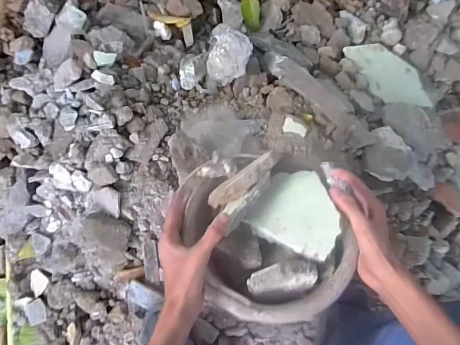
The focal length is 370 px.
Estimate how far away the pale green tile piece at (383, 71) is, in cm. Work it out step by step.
Endpoints: (347, 46), (432, 107)
Actual size ≈ 28.9 cm
Size in the image = √((432 - 347)² + (107 - 46)²) = 105 px
Depth = focal length × actual size / size in the image = 370 × 28.9 / 105 = 101.8 cm
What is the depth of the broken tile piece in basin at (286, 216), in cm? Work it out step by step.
Endpoints: (263, 192), (340, 233)
Actual size ≈ 11.9 cm
Size in the image = √((340 - 263)² + (233 - 192)²) = 87 px
Depth = focal length × actual size / size in the image = 370 × 11.9 / 87 = 50.6 cm
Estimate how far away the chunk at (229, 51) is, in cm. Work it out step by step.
Endpoints: (225, 24), (225, 86)
Actual size ≈ 14.2 cm
Size in the image = 86 - 24 = 62 px
Depth = focal length × actual size / size in the image = 370 × 14.2 / 62 = 84.7 cm
